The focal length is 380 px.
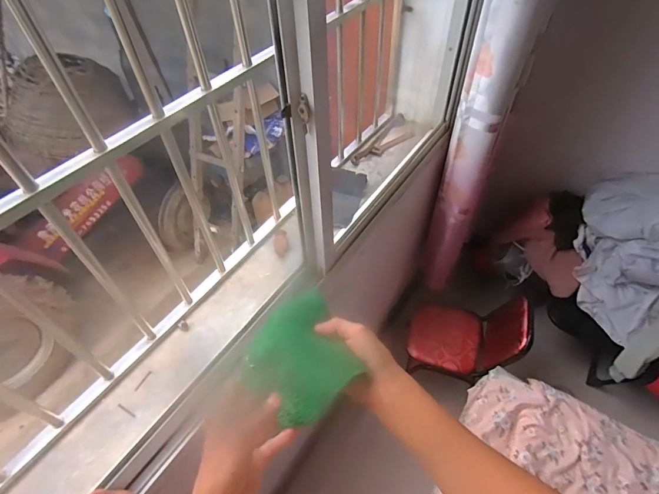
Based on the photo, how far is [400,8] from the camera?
1278 millimetres

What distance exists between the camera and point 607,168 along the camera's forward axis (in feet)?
5.277

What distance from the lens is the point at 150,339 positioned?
917mm

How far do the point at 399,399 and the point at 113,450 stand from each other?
0.689m

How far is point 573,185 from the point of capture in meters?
1.738

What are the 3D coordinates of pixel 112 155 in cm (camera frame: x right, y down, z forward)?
(-37.1, -15.6, 65.3)

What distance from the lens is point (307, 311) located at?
0.449m

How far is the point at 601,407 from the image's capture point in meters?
2.004

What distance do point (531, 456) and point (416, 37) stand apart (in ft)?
4.720

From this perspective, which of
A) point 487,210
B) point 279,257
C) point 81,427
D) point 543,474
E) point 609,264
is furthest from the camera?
point 487,210

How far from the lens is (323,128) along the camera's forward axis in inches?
27.70

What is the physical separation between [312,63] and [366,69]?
78.8cm

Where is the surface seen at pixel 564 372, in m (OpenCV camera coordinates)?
(1.261, 0.674, 2.052)

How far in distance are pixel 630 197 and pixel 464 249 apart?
75.6cm

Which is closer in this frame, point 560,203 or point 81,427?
point 81,427

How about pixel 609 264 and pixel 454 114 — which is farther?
pixel 609 264

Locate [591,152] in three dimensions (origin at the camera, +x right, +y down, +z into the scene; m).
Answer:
(1.101, -0.397, 1.606)

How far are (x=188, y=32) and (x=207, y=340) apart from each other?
66.9 centimetres

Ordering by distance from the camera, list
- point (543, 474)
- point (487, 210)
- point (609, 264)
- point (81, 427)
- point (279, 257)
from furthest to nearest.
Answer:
point (487, 210)
point (609, 264)
point (543, 474)
point (279, 257)
point (81, 427)

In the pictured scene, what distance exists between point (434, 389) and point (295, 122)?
141.3 cm

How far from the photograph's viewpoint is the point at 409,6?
125.1 cm

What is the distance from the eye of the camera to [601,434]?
4.203 feet

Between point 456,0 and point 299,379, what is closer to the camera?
point 299,379
